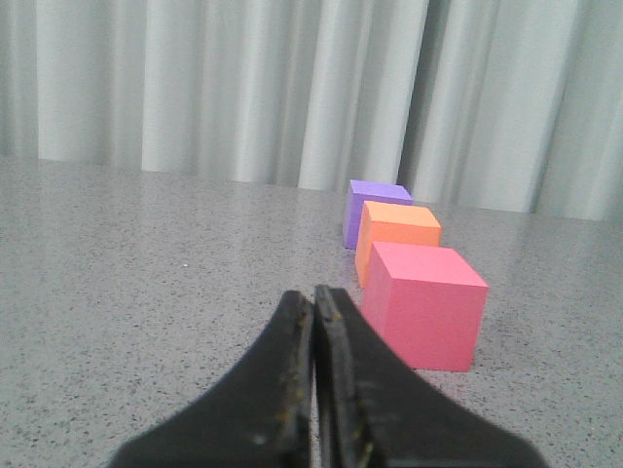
1. Which lies at a shorter distance from the camera: the surface at x=6, y=372 or the surface at x=571, y=397?
the surface at x=6, y=372
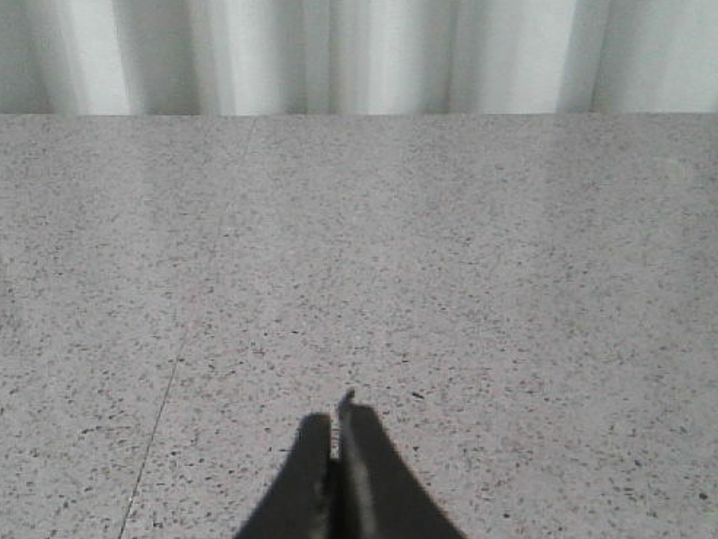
2. Which lies at a shorter distance from the camera: the surface at x=337, y=119 or the surface at x=439, y=376?
the surface at x=439, y=376
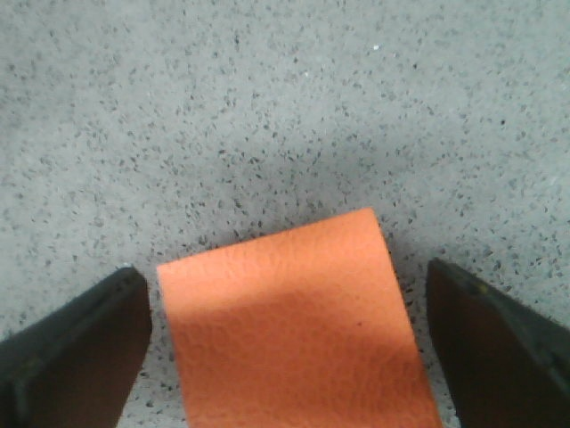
3. Which lies at a shorter distance from the camera: the surface at x=323, y=113 or the surface at x=215, y=326?
the surface at x=215, y=326
